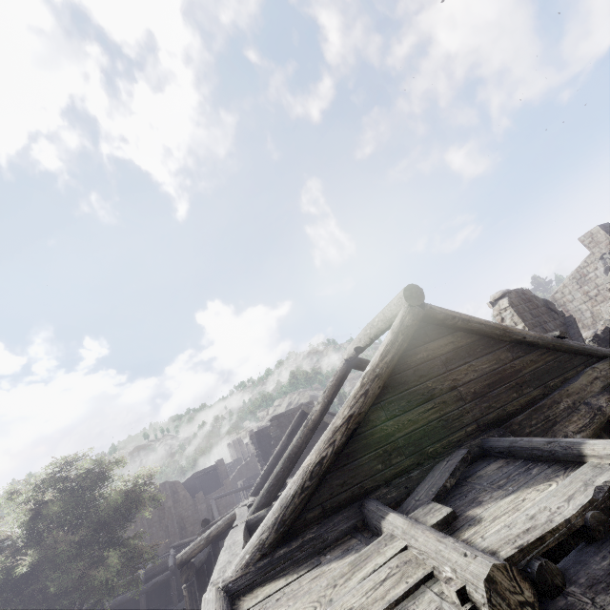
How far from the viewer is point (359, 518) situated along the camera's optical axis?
13.7 feet

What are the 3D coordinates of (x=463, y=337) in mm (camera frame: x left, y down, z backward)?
(-3085, 639, -5930)

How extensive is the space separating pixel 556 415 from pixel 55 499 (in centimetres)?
2374

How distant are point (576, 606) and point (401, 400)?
9.79 feet

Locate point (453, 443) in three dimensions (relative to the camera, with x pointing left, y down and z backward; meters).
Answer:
(-2.45, 2.29, -5.04)

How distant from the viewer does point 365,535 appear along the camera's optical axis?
154 inches

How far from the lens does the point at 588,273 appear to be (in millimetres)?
19984

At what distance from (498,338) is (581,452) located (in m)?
2.76

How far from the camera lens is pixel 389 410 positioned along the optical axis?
507 centimetres

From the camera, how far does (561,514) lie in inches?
111

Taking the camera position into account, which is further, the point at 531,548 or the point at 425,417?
the point at 425,417

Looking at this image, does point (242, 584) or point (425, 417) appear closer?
point (242, 584)

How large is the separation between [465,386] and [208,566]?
15.6 metres

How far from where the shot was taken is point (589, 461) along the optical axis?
345 cm

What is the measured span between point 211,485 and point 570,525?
7391 centimetres

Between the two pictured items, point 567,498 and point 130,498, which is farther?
point 130,498

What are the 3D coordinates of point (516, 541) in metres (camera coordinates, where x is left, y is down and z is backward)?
(-1.86, 2.09, -2.69)

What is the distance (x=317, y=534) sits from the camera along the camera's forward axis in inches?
160

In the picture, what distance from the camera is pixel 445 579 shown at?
2.57 metres

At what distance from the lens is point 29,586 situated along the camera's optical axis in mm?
13633

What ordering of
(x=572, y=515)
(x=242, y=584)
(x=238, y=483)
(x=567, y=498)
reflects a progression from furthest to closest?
1. (x=238, y=483)
2. (x=242, y=584)
3. (x=567, y=498)
4. (x=572, y=515)

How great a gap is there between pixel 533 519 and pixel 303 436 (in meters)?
6.61

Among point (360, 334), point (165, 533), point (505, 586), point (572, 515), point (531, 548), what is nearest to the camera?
point (505, 586)
